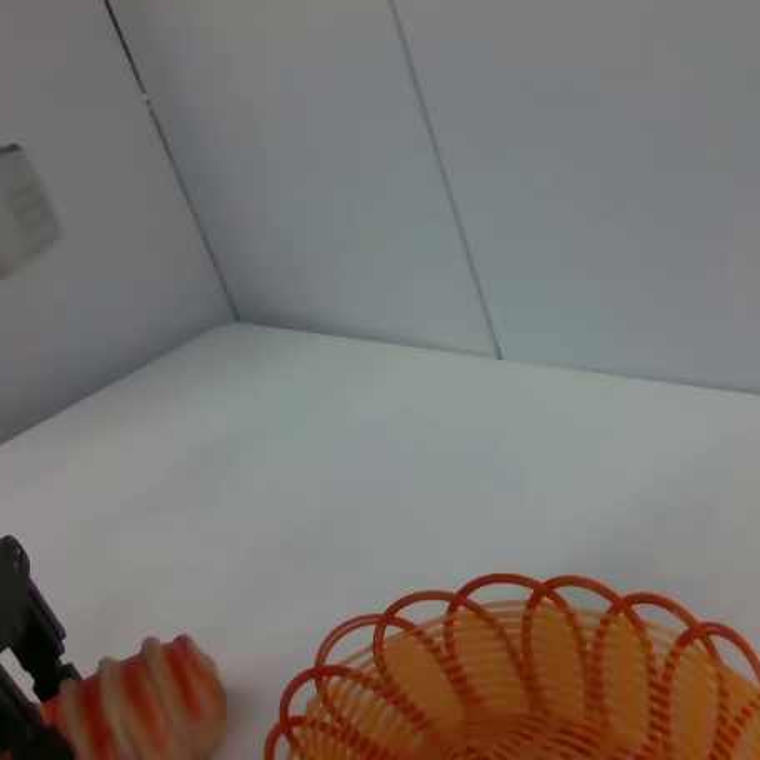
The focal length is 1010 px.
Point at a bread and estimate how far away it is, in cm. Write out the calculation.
Location: (145, 702)
Edge pixels: (57, 697), (225, 697)
Size in the image = 225 - 57 = 168 px
Actual size ≈ 6.9 cm
Depth = focal length * actual size / size in the image = 1010 * 6.9 / 168 = 41.5 cm
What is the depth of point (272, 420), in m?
0.747
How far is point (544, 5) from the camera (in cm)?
52.6
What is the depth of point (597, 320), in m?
0.616
